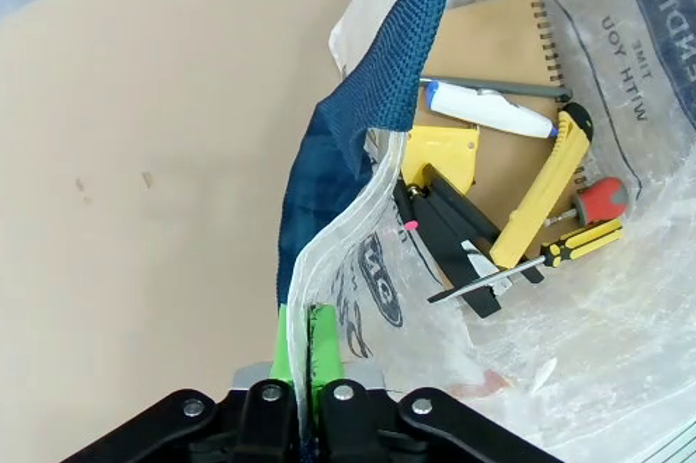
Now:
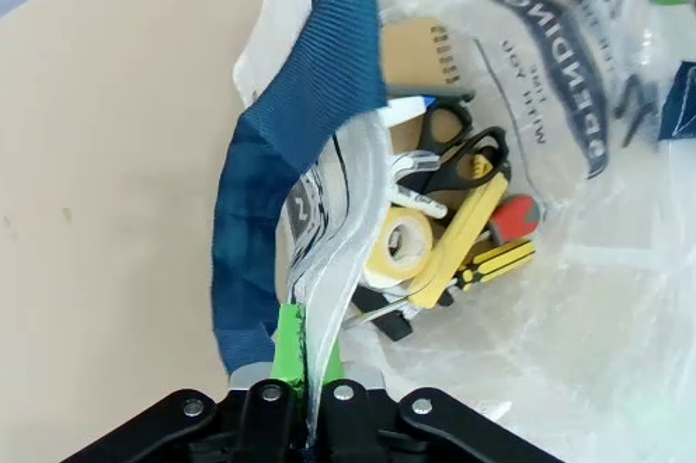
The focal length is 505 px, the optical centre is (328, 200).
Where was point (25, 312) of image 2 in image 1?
[93, 279]
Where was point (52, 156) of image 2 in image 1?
[130, 117]
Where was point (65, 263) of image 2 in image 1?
[139, 229]
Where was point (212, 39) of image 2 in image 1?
[304, 4]
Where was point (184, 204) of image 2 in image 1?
[271, 171]
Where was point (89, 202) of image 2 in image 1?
[168, 166]
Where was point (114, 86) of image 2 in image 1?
[199, 47]
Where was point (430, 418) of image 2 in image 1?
on the gripper
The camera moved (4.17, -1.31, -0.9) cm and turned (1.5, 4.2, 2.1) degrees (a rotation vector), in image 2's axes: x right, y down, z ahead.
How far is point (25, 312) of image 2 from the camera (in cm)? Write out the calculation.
Same point in image 1: (93, 279)
Lens distortion: too large to triangulate
Depth by eye ≈ 37.5 cm
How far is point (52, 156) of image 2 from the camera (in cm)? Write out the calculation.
Same point in image 1: (130, 117)
Lens distortion: too large to triangulate
Depth by eye ≈ 37.9 cm
